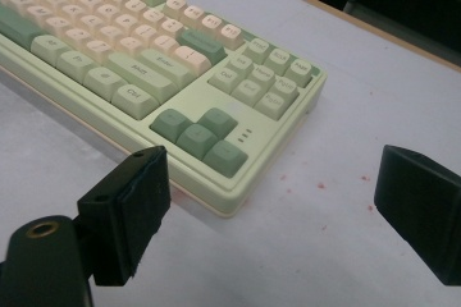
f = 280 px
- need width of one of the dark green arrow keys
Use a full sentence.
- The real width of one of the dark green arrow keys is roughly 1.7 cm.
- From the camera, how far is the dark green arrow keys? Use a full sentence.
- The camera is separated from the dark green arrow keys by 15.6 cm.
